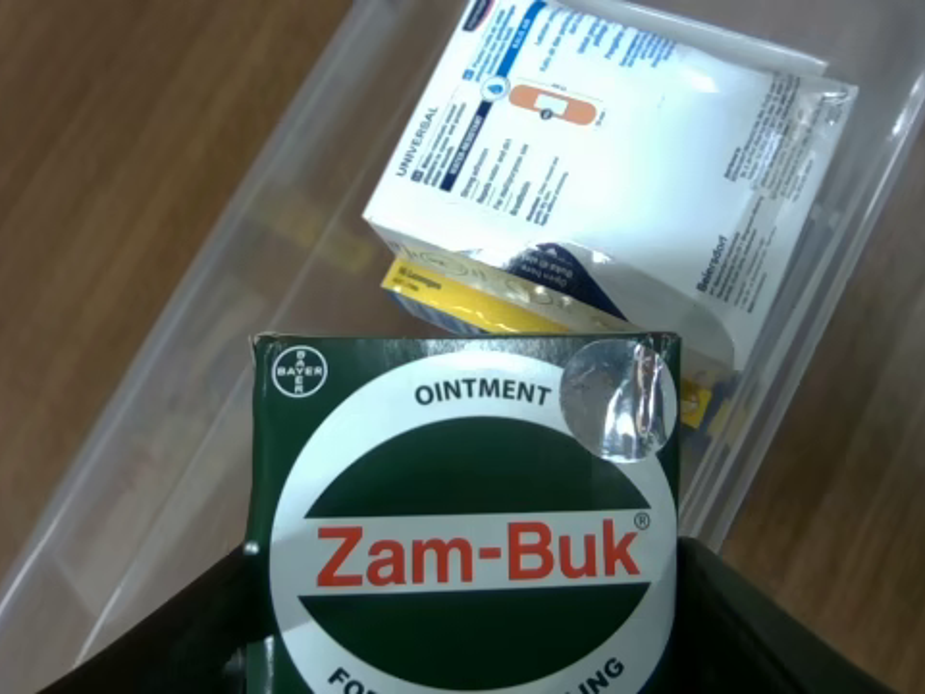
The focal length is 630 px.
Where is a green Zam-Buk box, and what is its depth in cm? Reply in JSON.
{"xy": [465, 504], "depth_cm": 8.3}
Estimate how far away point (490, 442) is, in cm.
8.5
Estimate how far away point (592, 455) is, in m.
0.086
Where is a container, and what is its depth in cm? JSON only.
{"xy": [143, 517], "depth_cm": 25.0}
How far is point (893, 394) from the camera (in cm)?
20.0
